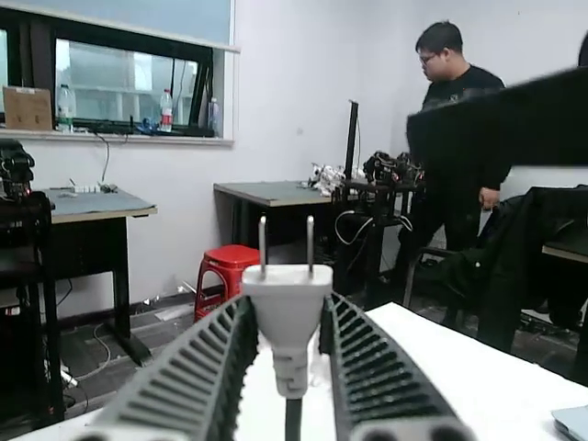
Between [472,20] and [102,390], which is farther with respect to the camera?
[472,20]

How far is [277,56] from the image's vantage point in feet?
7.64

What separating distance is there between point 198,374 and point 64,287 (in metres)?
2.07

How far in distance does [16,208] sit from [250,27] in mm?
1660

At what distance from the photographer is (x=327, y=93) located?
2.57 metres

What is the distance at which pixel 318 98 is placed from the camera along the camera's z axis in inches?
100.03

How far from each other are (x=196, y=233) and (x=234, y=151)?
504 millimetres

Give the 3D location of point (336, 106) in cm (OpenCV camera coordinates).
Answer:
(26.6, -73.8, 263.5)

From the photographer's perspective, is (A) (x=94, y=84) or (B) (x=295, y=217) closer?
(A) (x=94, y=84)

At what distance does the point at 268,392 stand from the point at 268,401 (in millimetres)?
16

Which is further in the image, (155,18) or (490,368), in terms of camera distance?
(155,18)

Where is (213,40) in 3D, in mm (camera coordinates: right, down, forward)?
(-398, -891, 2045)

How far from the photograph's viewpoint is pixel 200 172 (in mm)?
2220

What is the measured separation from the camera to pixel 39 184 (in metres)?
1.81

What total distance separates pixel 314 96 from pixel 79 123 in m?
1.30

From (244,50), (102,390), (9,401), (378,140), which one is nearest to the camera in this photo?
(9,401)

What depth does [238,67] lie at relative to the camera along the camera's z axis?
220.6 centimetres

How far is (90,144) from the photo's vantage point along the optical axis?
1.90m

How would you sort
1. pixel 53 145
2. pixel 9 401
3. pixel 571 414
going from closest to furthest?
1. pixel 571 414
2. pixel 9 401
3. pixel 53 145

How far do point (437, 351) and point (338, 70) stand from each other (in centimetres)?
225.2

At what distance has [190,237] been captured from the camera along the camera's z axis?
2264 millimetres

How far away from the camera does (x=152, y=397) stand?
82 mm

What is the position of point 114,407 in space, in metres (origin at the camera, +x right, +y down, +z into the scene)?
(-0.034, 0.035, 0.080)
